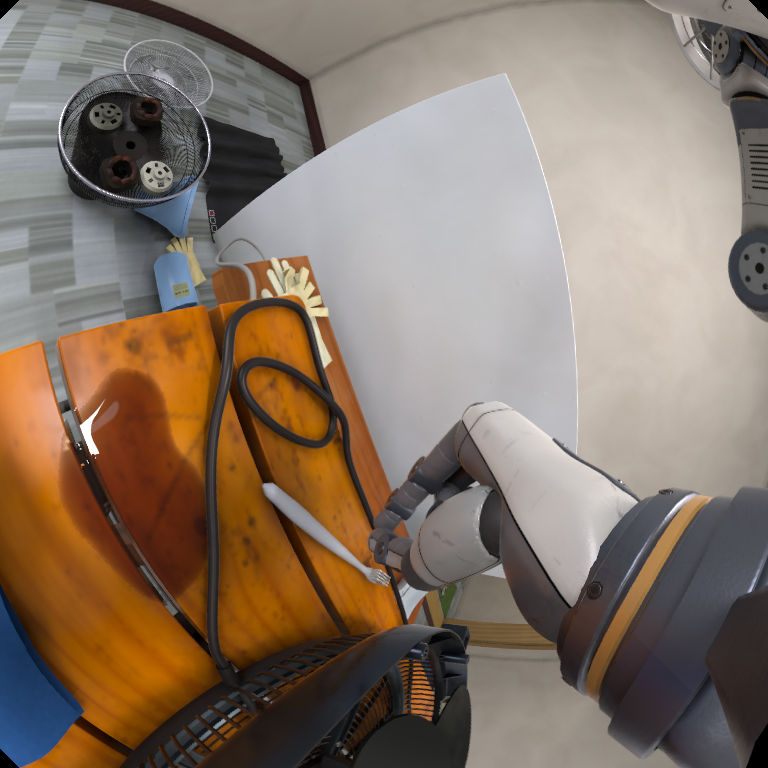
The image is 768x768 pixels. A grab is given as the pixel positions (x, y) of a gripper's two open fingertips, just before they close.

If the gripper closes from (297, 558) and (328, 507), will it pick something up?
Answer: Yes

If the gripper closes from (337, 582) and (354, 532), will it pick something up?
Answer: Yes

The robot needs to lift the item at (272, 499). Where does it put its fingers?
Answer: [[326, 564], [339, 530]]

